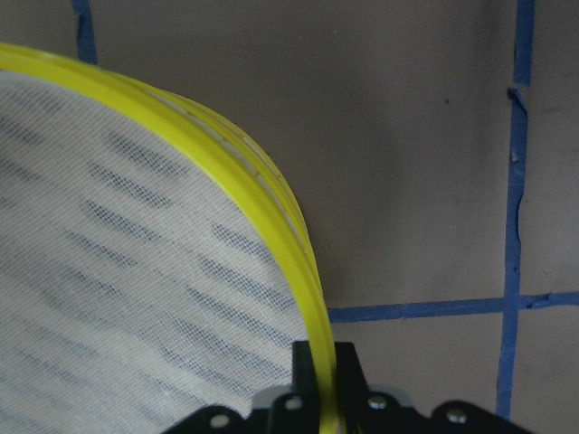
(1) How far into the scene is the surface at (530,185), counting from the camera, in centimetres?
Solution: ~25.0 cm
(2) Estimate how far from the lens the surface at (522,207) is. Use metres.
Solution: ~0.253 m
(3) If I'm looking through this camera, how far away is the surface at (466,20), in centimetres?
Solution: ~22.9 cm
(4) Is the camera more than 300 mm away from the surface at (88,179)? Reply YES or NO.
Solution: NO
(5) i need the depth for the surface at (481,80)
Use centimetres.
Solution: ~23.6 cm
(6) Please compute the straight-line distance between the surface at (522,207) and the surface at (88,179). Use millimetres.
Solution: ~235 mm
